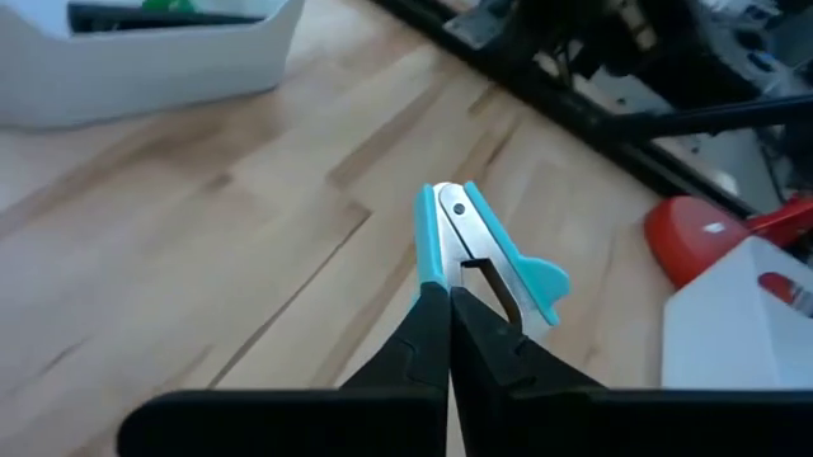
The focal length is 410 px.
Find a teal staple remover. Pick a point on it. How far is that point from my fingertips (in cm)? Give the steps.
Where the fingertips would meet: at (448, 305), depth ≈ 11.0 cm
Teal staple remover: at (461, 235), depth ≈ 13.0 cm
Ahead = object depth − fingertip depth = 13.0 − 11.0 = 2.0 cm
Right of the fingertips ≈ 0.6 cm
Down from the fingertips ≈ -1.8 cm
Distance = √(ahead² + right² + down²) = √(2.0² + 0.6² + (-1.8)²) = 2.8 cm
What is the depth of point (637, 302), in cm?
33.3
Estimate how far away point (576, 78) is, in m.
0.49
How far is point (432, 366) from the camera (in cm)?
6.5
